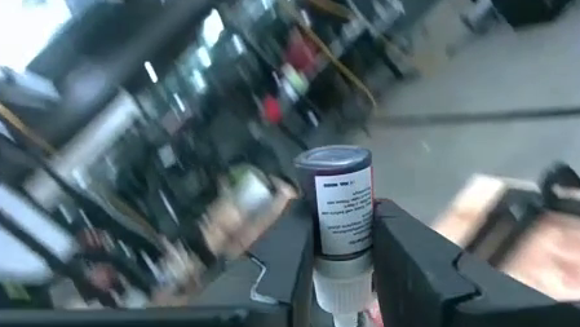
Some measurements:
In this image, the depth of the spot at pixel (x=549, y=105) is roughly 2.30 meters.
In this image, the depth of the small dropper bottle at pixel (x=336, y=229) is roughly 0.10 meters.
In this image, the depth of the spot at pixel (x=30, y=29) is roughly 3.13 meters.
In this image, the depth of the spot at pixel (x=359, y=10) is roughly 4.43 meters.
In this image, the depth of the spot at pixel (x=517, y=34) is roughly 3.36 meters.
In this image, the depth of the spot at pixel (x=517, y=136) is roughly 2.33 meters.
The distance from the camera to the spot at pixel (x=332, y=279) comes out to 0.10 meters.
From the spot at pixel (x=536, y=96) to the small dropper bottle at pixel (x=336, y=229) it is 2.83 meters.
